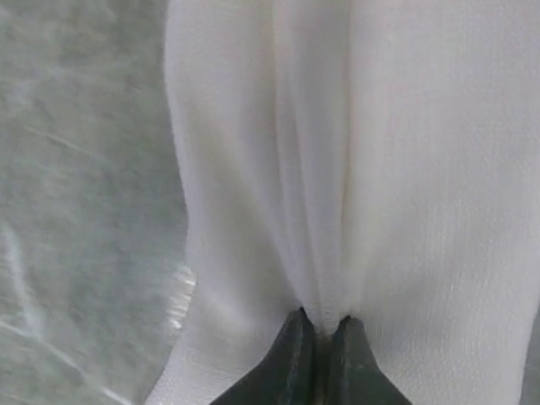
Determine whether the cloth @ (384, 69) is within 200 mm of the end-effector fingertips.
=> Yes
